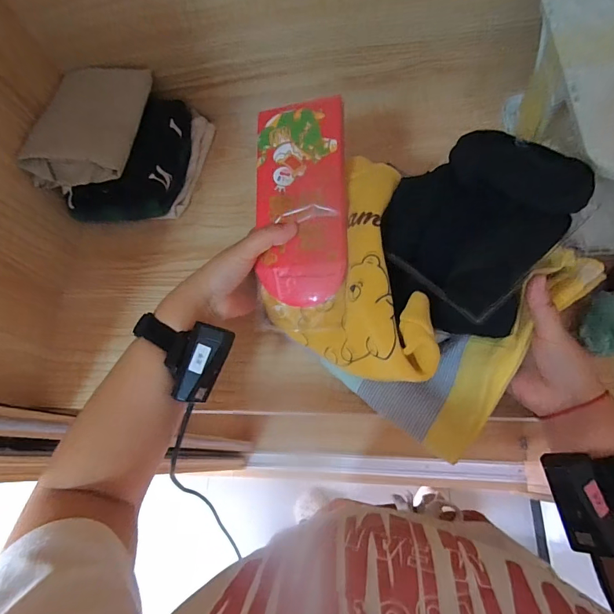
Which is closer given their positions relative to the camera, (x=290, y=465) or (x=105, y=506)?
(x=105, y=506)

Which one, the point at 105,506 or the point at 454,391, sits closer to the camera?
the point at 105,506

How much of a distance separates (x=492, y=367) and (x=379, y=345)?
0.351ft

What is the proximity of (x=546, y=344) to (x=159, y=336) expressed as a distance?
0.339 m

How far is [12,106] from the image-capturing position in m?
0.467

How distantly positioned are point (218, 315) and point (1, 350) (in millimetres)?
291

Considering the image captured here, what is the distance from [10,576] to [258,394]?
27.0 cm

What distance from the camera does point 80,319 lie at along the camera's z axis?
517 millimetres

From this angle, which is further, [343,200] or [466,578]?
[343,200]

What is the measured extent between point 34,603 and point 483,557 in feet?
0.838

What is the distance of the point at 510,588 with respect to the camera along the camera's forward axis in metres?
0.214

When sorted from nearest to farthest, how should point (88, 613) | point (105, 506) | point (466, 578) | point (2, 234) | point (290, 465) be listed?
point (88, 613) → point (466, 578) → point (105, 506) → point (2, 234) → point (290, 465)

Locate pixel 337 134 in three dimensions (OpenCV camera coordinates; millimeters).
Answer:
(29, -167, 369)

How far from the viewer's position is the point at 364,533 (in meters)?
0.256

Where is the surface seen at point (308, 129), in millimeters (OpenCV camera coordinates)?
(1, -176, 379)

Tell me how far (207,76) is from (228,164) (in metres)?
0.118

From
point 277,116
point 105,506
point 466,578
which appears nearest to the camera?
point 466,578

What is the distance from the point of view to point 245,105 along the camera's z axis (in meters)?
0.577

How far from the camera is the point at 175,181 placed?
21.74 inches

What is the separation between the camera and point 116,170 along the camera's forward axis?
47.6 centimetres

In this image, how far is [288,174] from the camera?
0.384 meters

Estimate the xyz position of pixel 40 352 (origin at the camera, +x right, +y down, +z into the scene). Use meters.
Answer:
(-0.348, 0.059, 0.498)

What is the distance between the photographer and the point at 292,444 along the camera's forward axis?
1.244 m
